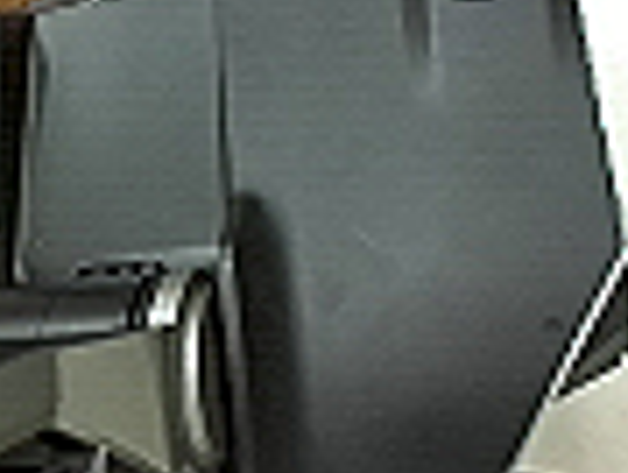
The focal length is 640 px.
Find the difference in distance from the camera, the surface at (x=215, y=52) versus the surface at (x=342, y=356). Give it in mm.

approx. 77 mm

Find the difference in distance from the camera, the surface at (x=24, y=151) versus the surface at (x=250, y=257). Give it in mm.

approx. 91 mm

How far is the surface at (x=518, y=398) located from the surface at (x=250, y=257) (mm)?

approx. 166 mm

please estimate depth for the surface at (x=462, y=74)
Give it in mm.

approx. 401 mm

